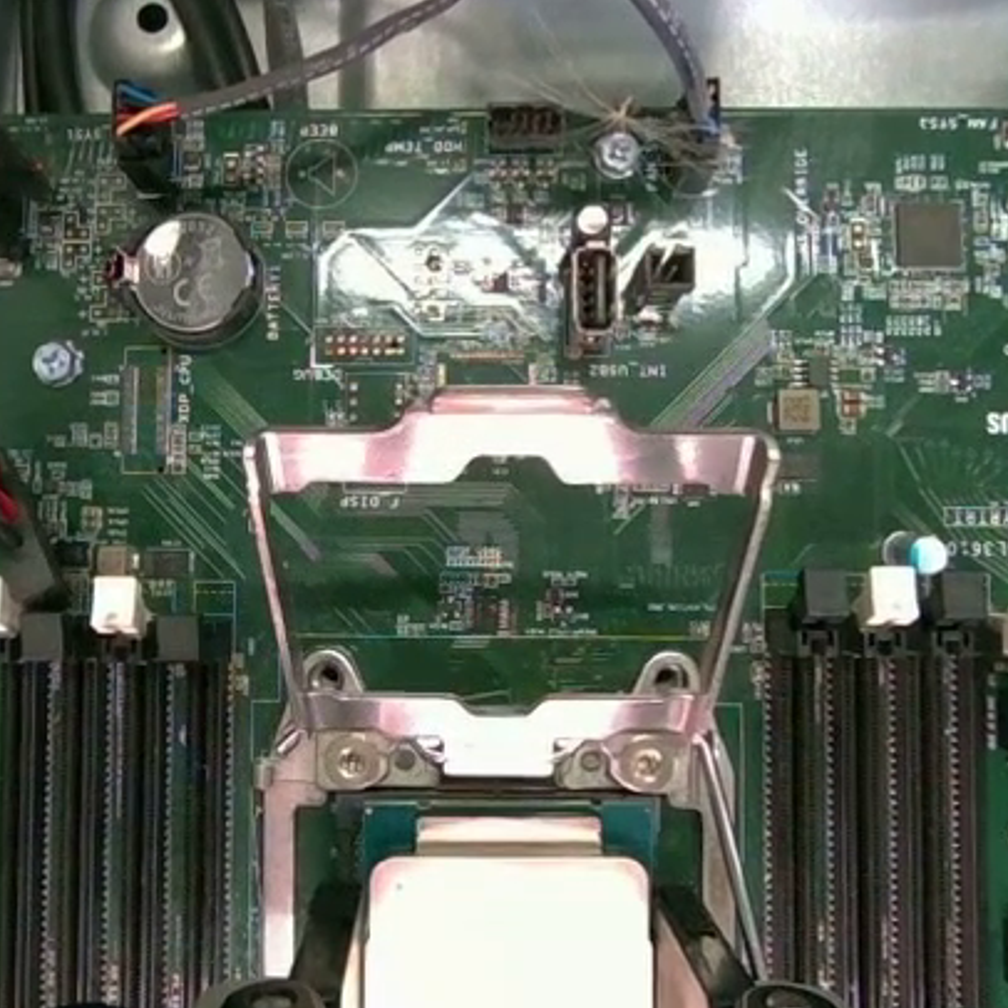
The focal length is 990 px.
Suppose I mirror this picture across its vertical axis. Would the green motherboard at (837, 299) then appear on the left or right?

left

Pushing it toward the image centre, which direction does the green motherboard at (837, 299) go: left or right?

left

